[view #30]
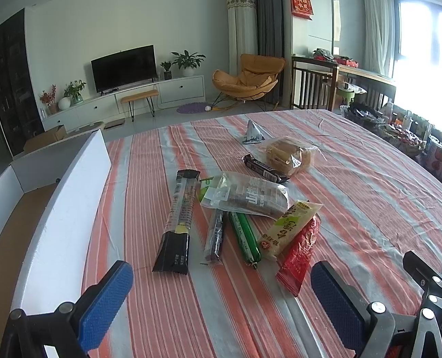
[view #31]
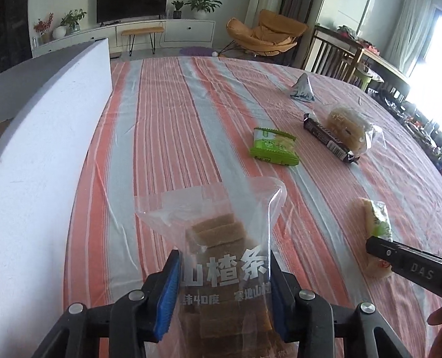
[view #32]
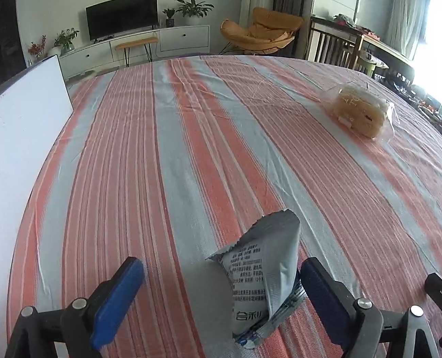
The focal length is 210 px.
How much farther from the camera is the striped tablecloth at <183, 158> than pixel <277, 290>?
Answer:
3.9 inches.
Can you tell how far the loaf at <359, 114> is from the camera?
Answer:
8.2 inches.
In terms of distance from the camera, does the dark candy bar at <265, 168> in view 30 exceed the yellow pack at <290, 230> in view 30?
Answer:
Yes.
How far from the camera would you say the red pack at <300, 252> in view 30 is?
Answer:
8.9 inches.
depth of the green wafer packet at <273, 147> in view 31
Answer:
9.5 inches.
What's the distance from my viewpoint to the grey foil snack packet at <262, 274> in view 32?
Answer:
3.2 inches.
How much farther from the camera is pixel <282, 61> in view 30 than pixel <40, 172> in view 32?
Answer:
80.4 inches.
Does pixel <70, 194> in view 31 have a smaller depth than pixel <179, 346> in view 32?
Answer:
No.
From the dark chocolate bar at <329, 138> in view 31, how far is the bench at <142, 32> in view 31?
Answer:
97.1 inches.
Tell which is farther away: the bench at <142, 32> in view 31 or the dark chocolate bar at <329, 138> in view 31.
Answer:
The bench.
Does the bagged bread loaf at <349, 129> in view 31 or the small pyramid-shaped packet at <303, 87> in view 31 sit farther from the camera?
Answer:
The small pyramid-shaped packet.
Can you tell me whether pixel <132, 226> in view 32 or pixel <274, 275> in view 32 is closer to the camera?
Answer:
Pixel <274, 275> in view 32.
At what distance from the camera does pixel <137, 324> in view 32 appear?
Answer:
3.4 inches.
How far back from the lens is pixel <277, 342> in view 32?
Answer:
3.3 inches.
